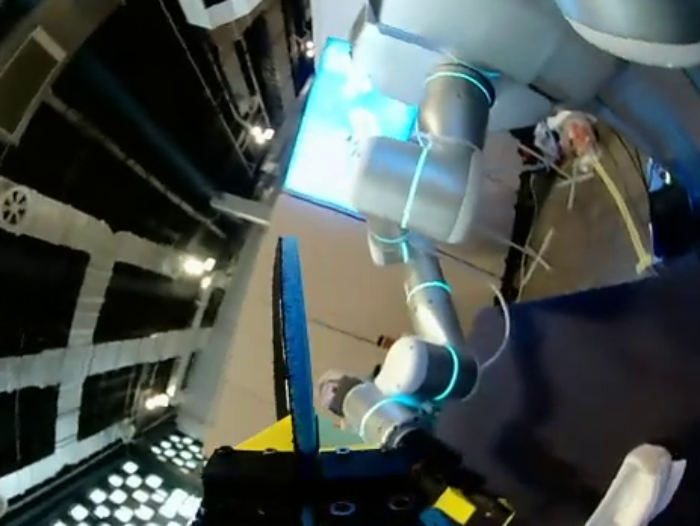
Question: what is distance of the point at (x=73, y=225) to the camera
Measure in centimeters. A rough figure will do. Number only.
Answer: 303

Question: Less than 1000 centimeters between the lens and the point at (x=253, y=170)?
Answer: Yep

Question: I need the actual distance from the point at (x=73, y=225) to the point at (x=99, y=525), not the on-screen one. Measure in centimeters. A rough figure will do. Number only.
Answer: 483

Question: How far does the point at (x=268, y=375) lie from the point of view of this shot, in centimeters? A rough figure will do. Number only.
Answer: 231

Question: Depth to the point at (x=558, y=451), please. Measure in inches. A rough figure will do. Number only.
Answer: 17

